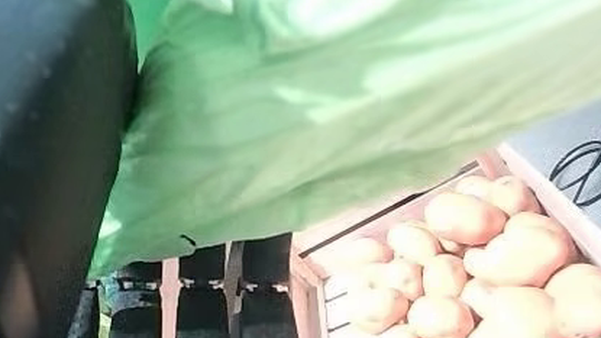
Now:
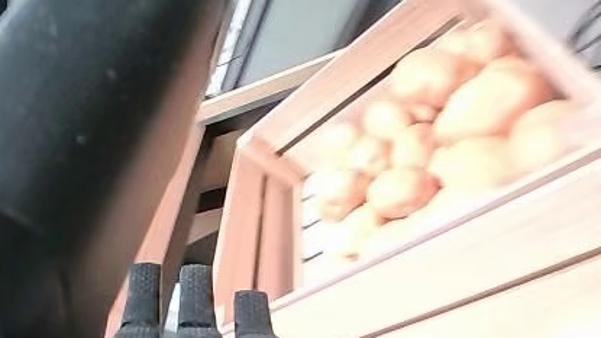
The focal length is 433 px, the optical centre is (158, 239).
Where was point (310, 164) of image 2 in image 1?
[331, 268]
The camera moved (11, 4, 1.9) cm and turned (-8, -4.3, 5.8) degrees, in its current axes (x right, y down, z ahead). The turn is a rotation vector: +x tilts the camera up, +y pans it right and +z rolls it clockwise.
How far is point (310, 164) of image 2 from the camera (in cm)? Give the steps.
In image 1: (331, 268)
Lens distortion: small
Corrected for the turn = (331, 268) rotated by (8, 4.3, -5.8) degrees = (370, 187)
Parallax in x = 370 - 310 = 60 px
Pixels from centre = 370 - 158 = 212 px
Depth = (focal length × move right - pixels from centre × move ahead) / parallax = (433 × 11 - 212 × 1.9) / 60 = (4763 - 402.8) / 60 = 4360.2 / 60 = 72.7 cm
